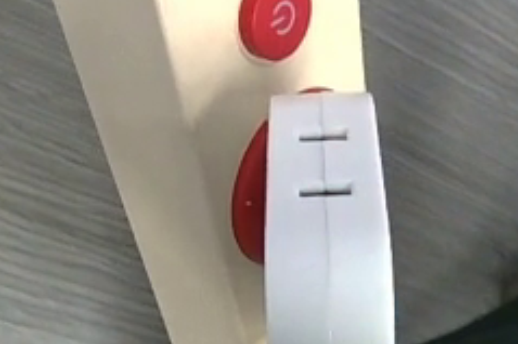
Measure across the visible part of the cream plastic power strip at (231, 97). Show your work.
Actual size ~ 5.3 cm
Opposite edges: (102, 142), (360, 54)
Size in pixels = sqrt((360 - 102)**2 + (142 - 54)**2) = 273 px
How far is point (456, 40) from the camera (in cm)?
30.8
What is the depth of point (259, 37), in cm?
14.6
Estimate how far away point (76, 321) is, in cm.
25.3
